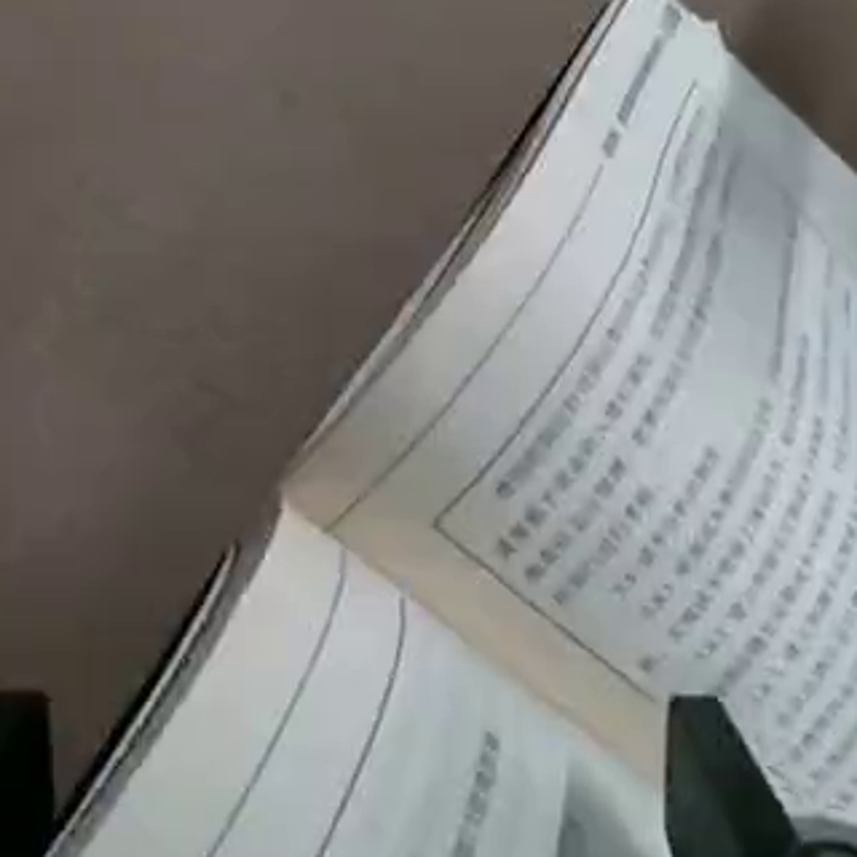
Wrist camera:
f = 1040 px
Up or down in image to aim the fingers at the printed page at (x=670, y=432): up
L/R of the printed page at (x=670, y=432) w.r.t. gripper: right
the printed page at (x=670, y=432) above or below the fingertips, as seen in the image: above
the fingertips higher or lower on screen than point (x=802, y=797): higher
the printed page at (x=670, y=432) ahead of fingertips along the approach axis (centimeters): 3.2
